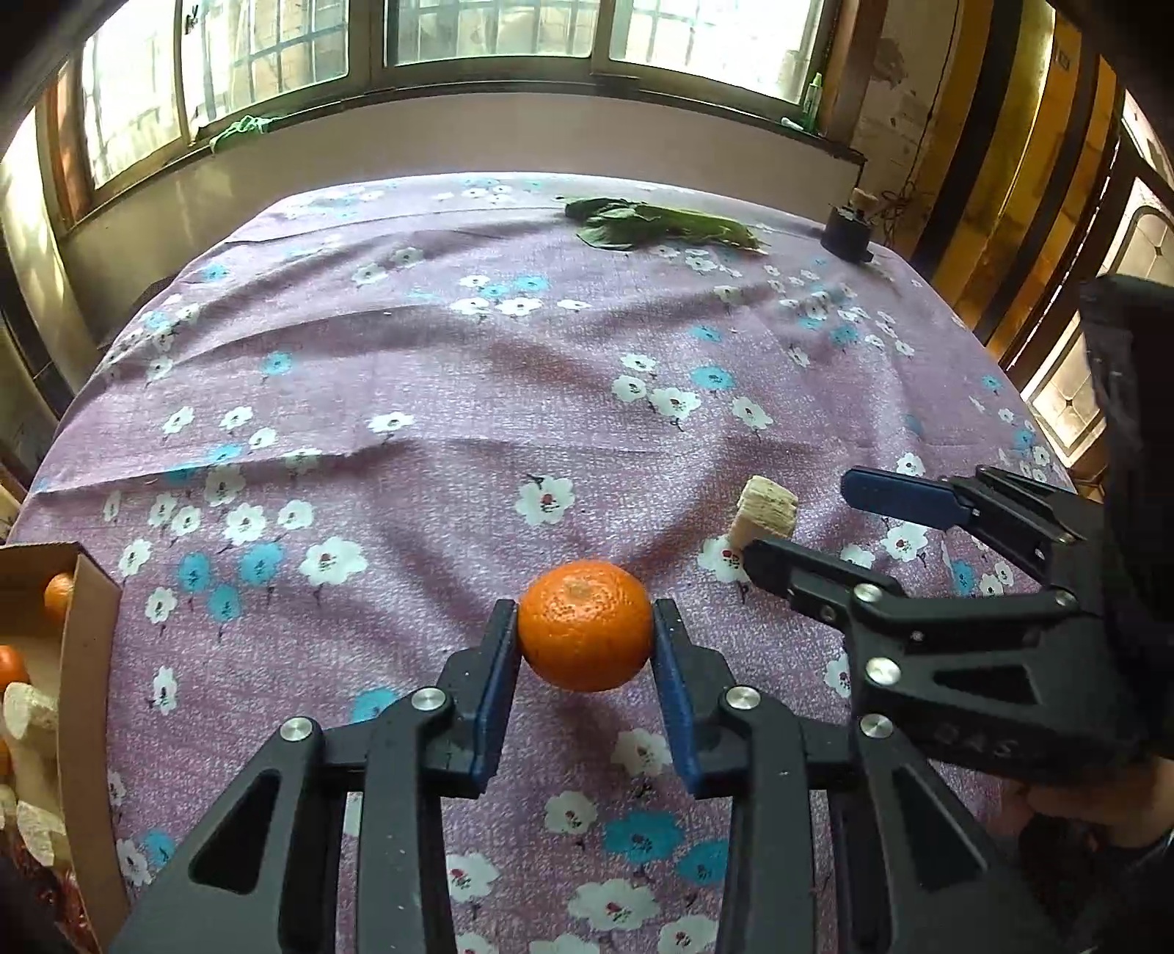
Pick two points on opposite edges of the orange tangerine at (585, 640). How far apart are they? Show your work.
Actual span ~ 3.6 cm
Endpoints: (585, 559), (585, 693)
Apparent span = 693 - 559 = 134 px
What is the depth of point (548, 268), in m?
0.304
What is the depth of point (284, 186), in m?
0.808
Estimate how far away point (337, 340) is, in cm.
23.3
